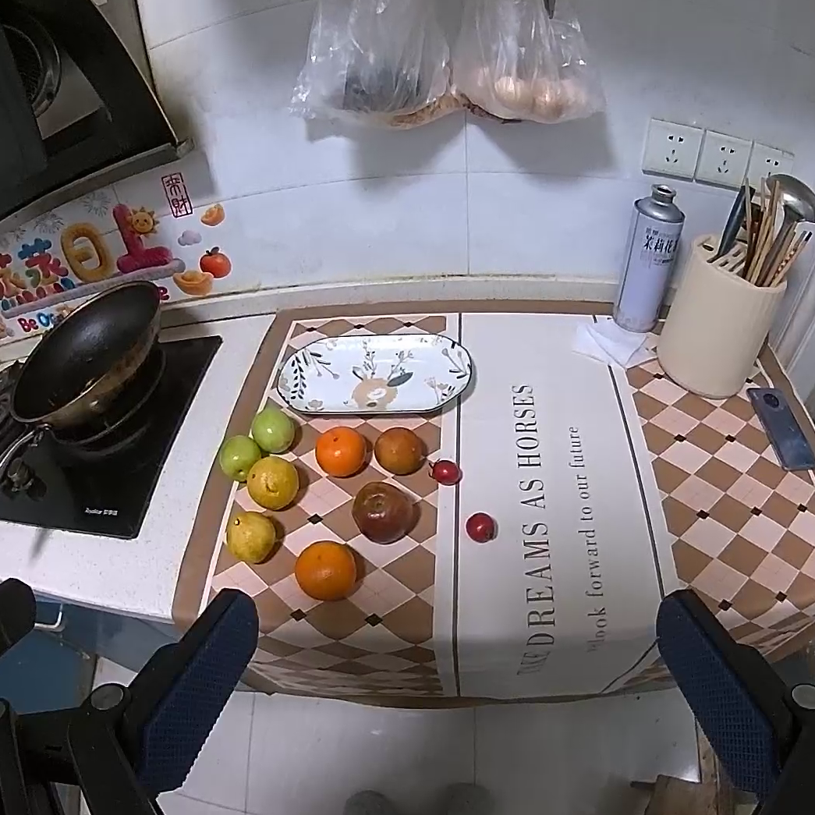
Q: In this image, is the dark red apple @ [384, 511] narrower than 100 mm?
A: yes
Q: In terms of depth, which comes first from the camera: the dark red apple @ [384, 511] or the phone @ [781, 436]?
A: the dark red apple
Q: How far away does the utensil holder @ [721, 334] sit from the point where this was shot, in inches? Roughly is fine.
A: 22 in
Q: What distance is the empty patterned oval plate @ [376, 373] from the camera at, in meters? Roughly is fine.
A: 0.69 m
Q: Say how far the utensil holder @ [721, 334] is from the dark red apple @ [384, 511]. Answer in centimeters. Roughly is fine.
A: 49 cm
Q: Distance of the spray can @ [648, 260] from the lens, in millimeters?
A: 635 mm
